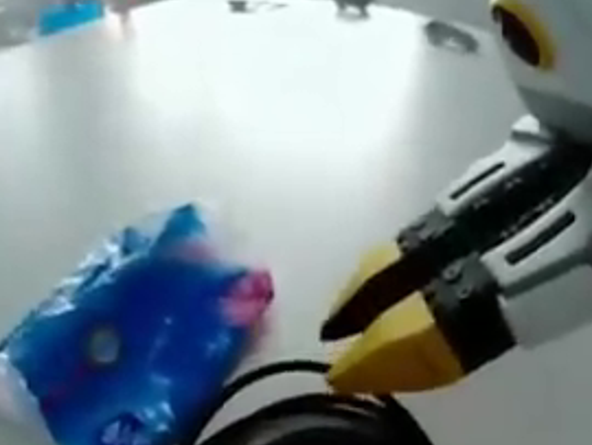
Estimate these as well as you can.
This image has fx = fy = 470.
* **camera-to-pixel (393, 215) distance (cm):** 32.4
* **pixel (60, 60)/pixel (397, 351) closer to camera:** pixel (397, 351)
* **lens-to-pixel (141, 354) distance (cm):** 19.0
* **pixel (60, 60) to pixel (575, 397) dist (cm):** 88.0
* **camera range to pixel (575, 397) (cm):** 20.4
* **real distance pixel (194, 345) to pixel (141, 354) (cm):** 2.4
* **pixel (191, 358) range from camera (cm):** 19.3
